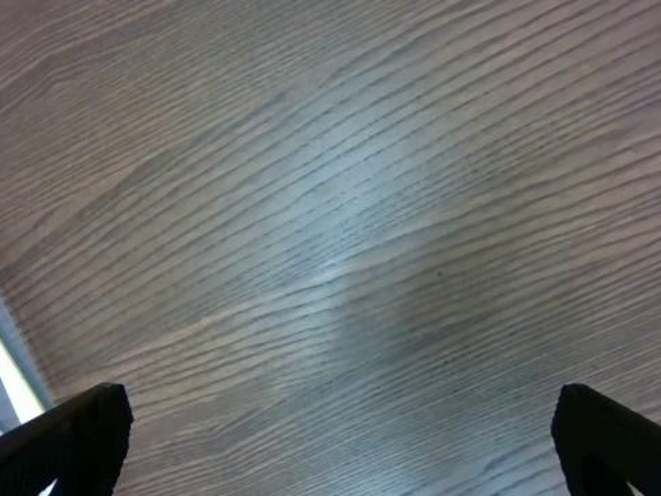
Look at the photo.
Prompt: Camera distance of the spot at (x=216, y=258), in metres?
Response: 0.316

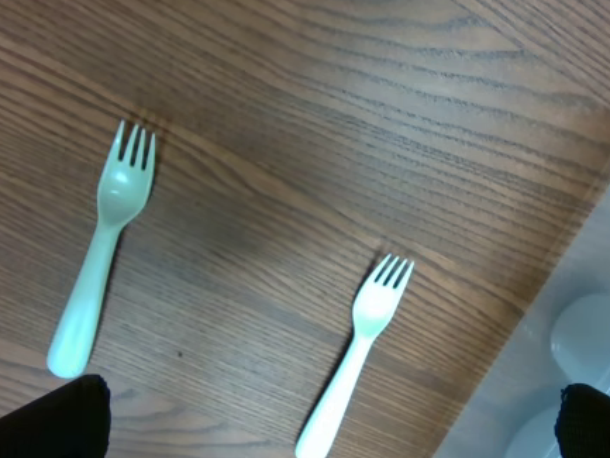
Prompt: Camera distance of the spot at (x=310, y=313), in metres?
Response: 0.277

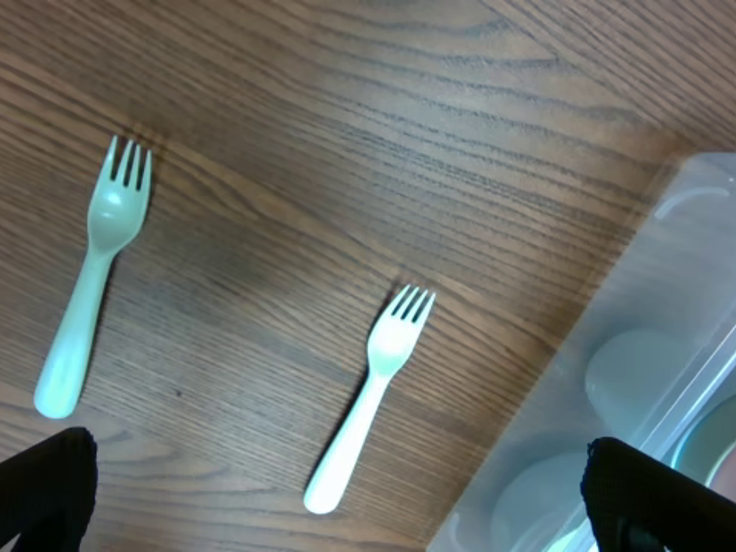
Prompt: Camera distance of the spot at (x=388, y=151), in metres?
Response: 0.245

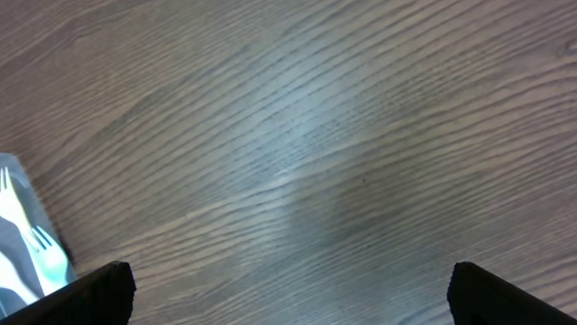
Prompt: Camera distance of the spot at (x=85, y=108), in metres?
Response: 0.324

